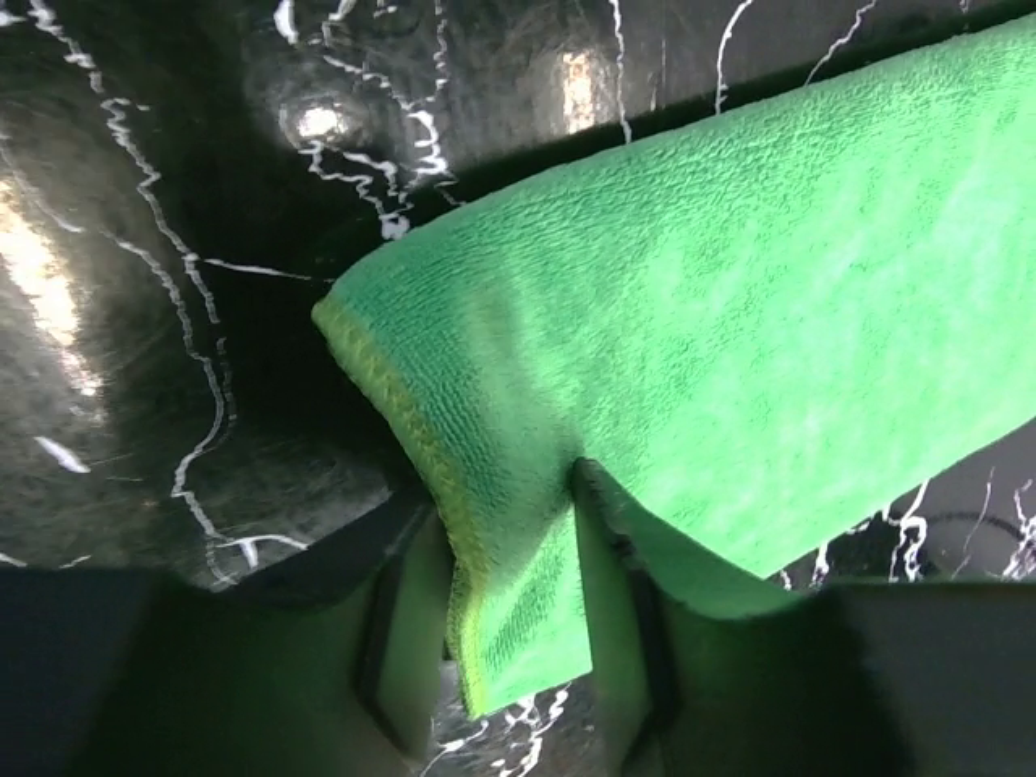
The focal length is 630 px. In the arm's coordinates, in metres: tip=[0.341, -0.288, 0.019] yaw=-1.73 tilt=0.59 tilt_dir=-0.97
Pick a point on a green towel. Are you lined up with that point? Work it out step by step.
Green towel: pixel (764, 308)
Spot straight below the gripper: (512, 476)
Offset right in the image ≈ 0.060 m
Offset up in the image ≈ 0.038 m
Image right, in the arm's axes = (cos(yaw), sin(yaw)) = (cos(-1.73), sin(-1.73)) = (-0.159, -0.987)
Image up, in the arm's axes = (-sin(yaw), cos(yaw)) = (0.987, -0.159)
Move = offset right * image right + offset up * image up = 0.060 * (-0.159, -0.987) + 0.038 * (0.987, -0.159) = (0.028, -0.065) m
New position = tip + move = (0.341, -0.288) + (0.028, -0.065) = (0.369, -0.353) m
Length of the move = sqrt(0.028^2 + (-0.065)^2) = 0.071 m
Lined up (within 0.02 m)? 0.071 >= 0.02, so no
